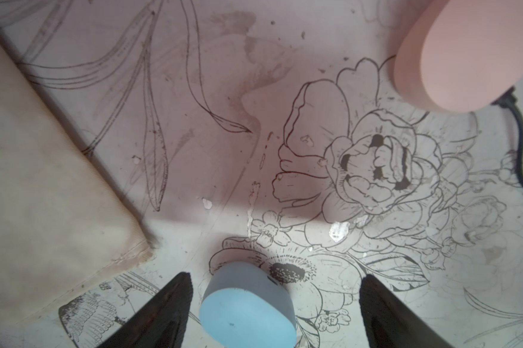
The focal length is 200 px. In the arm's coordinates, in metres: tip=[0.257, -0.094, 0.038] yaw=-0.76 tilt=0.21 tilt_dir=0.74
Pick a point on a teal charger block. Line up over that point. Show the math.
Teal charger block: pixel (247, 317)
Going straight down, the gripper lands at: (276, 244)
Offset right in the image ~ -0.016 m
Offset up in the image ~ -0.026 m
Image right, in the arm's axes = (cos(yaw), sin(yaw)) = (cos(-0.76), sin(-0.76)) = (0.725, -0.689)
Image up, in the arm's axes = (-sin(yaw), cos(yaw)) = (0.689, 0.725)
Move = offset right * image right + offset up * image up = -0.016 * (0.725, -0.689) + (-0.026) * (0.689, 0.725) = (-0.030, -0.008) m
New position = tip + move = (0.257, -0.094) + (-0.030, -0.008) = (0.227, -0.102) m
Length of the move = sqrt((-0.030)**2 + (-0.008)**2) = 0.031 m
Already lined up (within 0.02 m)? 0.031 >= 0.02, so no
